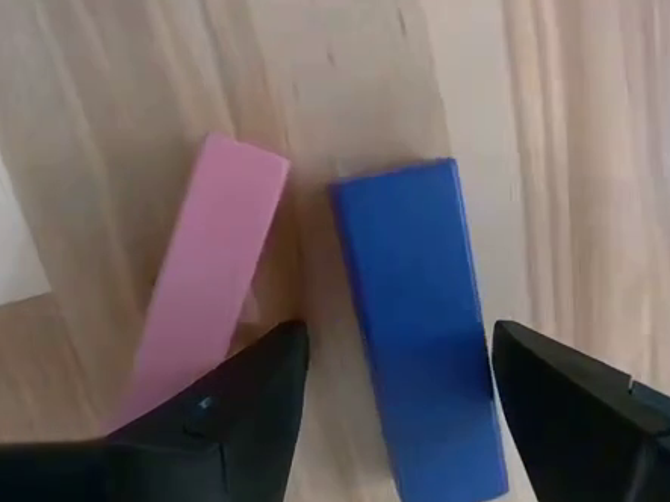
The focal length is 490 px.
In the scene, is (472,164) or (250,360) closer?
(250,360)

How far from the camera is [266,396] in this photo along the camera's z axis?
0.077m

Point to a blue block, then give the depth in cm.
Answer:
(413,286), 9.5 cm

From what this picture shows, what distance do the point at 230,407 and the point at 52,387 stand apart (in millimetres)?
58

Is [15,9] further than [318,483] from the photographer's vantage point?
No

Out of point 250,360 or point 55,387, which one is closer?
point 250,360

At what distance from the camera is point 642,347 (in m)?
0.120

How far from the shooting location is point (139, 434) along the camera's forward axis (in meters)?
0.060

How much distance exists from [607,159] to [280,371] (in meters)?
0.087

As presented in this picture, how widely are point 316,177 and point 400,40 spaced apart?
0.033 meters

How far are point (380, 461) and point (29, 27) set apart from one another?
4.53 inches

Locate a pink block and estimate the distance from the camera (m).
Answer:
(214,271), 0.089 m

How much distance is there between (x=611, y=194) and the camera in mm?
111

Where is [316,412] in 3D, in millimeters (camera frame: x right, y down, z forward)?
(-4, 37, 112)

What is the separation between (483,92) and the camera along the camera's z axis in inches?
4.07

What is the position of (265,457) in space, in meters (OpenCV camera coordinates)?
(-0.011, 0.033, 0.078)

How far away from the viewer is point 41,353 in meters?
0.102

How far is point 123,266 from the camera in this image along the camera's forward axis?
0.101 metres

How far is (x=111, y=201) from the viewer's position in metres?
0.098
